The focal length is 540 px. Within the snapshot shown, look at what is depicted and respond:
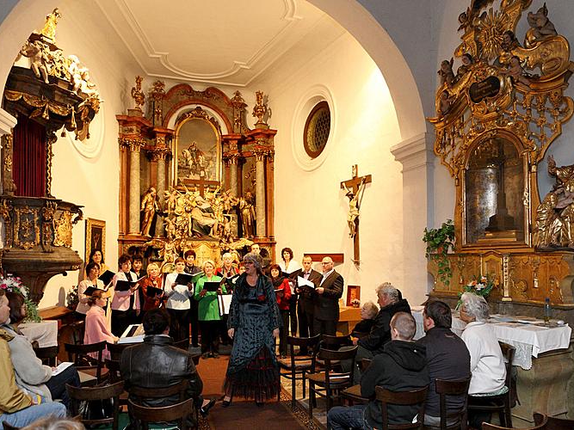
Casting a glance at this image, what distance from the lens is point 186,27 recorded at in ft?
38.9

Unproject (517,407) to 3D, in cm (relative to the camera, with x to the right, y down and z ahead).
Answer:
(215, 179, 502)

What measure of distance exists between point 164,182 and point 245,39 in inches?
167

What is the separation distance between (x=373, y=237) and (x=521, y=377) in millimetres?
5329

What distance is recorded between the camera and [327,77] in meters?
12.1

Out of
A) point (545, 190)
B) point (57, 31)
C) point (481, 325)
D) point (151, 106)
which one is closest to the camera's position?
point (481, 325)

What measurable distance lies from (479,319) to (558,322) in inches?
47.5

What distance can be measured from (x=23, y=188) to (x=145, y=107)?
23.1 feet

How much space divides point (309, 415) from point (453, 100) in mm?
4361

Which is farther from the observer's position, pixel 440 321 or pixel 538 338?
pixel 538 338

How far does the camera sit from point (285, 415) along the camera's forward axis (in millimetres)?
5825

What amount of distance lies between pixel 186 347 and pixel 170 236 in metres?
8.13

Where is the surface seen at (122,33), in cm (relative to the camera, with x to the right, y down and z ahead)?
(-364, -401, 1202)

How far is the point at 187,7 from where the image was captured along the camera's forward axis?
10.8m

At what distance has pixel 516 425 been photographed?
502 centimetres

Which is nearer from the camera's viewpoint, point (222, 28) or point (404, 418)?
point (404, 418)

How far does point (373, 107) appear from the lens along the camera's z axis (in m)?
10.2

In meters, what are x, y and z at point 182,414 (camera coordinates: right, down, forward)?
(-0.66, 1.25, 3.41)

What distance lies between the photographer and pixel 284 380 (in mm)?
7638

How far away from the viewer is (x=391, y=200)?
9.59 metres

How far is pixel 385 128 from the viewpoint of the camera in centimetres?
985

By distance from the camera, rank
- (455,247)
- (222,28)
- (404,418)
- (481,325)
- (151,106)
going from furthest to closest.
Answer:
(151,106) > (222,28) > (455,247) > (481,325) > (404,418)

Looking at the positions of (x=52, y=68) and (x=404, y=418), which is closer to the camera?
(x=404, y=418)
